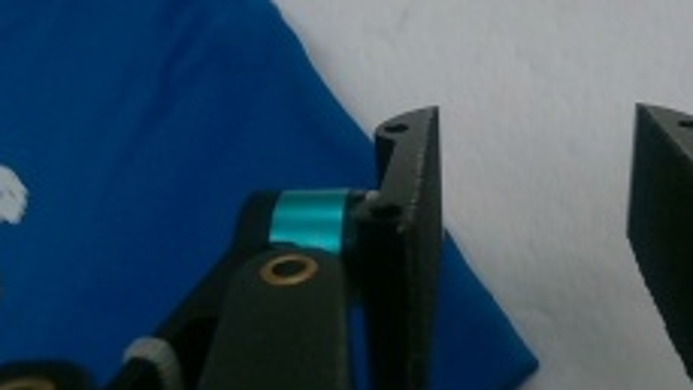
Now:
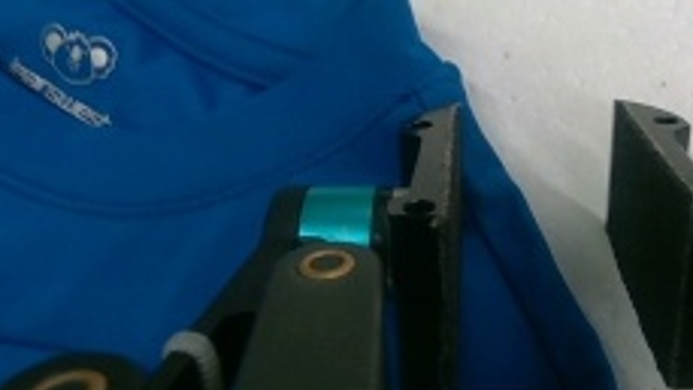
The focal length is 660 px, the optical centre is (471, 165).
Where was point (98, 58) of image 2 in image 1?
out of view
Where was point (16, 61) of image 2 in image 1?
out of view
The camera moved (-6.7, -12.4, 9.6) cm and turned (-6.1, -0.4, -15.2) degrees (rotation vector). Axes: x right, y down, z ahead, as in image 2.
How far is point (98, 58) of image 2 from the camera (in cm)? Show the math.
Match in image 1: out of view, so can't triangulate
Depth ≈ 12.8 cm
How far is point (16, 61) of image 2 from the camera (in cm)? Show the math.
Match in image 1: out of view, so can't triangulate
Depth ≈ 13.0 cm
